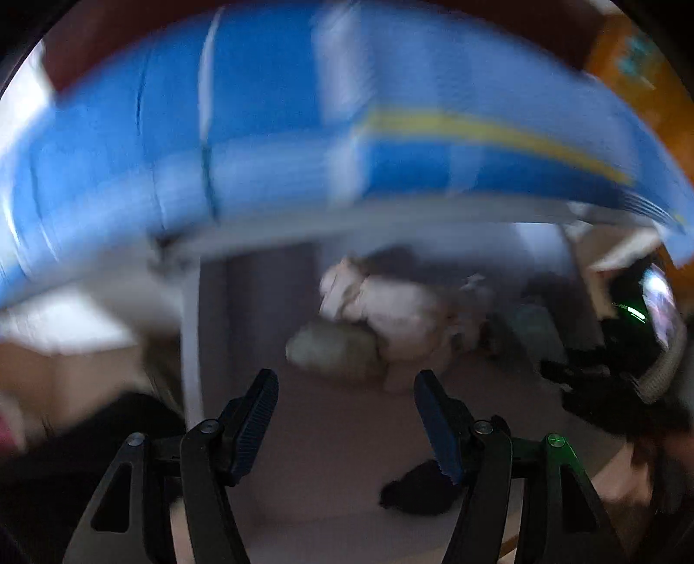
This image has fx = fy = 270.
**Question:** What distance is the spot at (x=464, y=412) from the camera at? Measure in mm.
**Answer:** 80

**Question:** What distance is the green roll at pixel (x=334, y=349) from the camera at? Measure in mm.
**Answer:** 248

**Question:** How much distance separates the camera from the spot at (x=548, y=257)? Measure in mm.
**Answer:** 284

**Question:** please estimate depth for the spot at (x=330, y=487)
Measure in mm.
**Answer:** 211

**Question:** From this vantage point, how far off is the spot at (x=309, y=486)? Measure in mm.
**Answer:** 211

